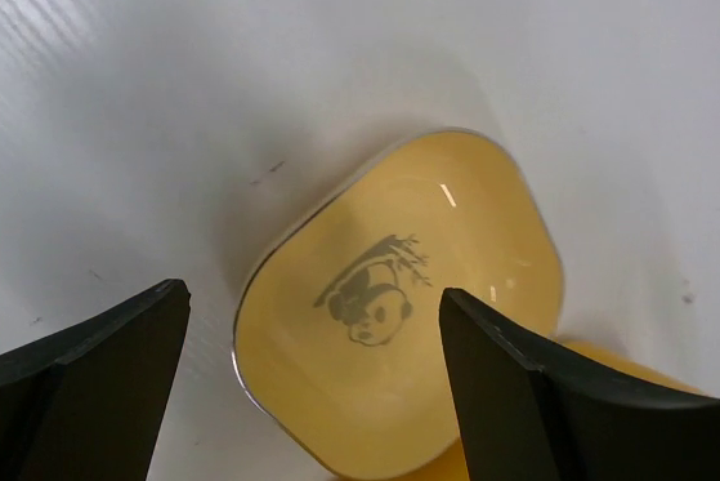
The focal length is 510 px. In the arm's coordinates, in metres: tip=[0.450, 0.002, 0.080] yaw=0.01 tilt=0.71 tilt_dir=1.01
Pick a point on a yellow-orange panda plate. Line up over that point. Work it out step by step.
Yellow-orange panda plate: at (396, 311)
Spot straight below the gripper: (248, 234)
Error right in the picture ~ 0.072 m
Error up in the picture ~ -0.048 m
Picture right, in the arm's axes = (cos(yaw), sin(yaw)) = (cos(0.01), sin(0.01)) = (1.000, 0.010)
Picture up, in the arm's axes = (-sin(yaw), cos(yaw)) = (-0.010, 1.000)
Move = error right * picture right + error up * picture up = 0.072 * (1.000, 0.010) + (-0.048) * (-0.010, 1.000) = (0.072, -0.047) m
Goal = tip + move = (0.450, 0.002) + (0.072, -0.047) = (0.522, -0.045) m
Length of the move = sqrt(0.072**2 + (-0.047)**2) = 0.086 m
Already lined up (within 0.02 m)? 0.086 >= 0.02, so no
